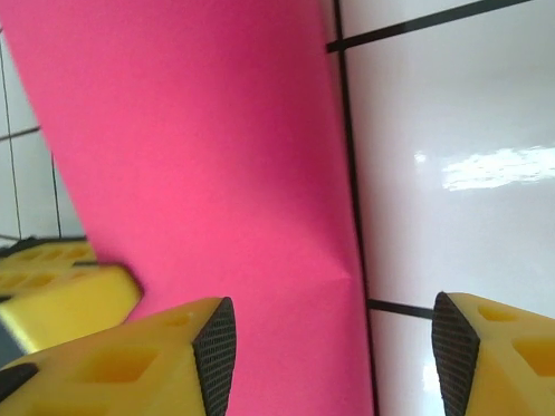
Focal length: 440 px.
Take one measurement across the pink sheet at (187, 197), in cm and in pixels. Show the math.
Actual size ~ 9.2 cm
Opposite edges: (82, 218), (345, 168)
Apparent size = sqrt((345 - 82)**2 + (218 - 168)**2) = 268 px
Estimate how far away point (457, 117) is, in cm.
14.2
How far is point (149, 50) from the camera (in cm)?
13.1
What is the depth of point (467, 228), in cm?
14.3
